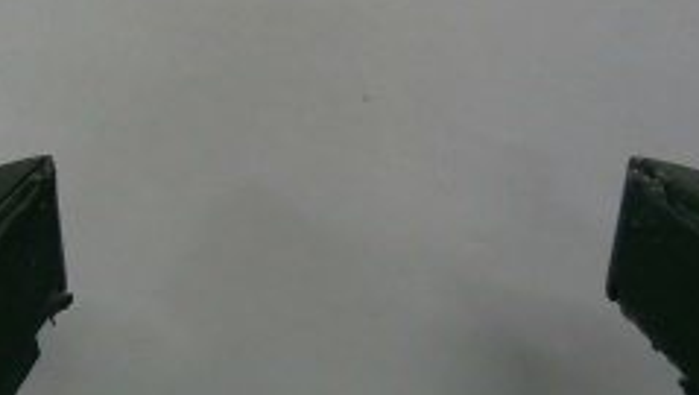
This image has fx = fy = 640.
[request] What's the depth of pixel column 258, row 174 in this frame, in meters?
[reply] 0.138
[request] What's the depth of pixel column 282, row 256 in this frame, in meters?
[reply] 0.132
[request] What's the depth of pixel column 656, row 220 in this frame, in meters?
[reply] 0.089
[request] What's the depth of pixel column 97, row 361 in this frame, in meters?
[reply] 0.121
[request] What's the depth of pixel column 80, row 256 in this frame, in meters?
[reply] 0.128
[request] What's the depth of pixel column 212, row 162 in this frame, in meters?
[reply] 0.138
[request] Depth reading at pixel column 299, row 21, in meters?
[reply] 0.153
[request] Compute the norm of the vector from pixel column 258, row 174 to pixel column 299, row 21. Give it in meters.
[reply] 0.042
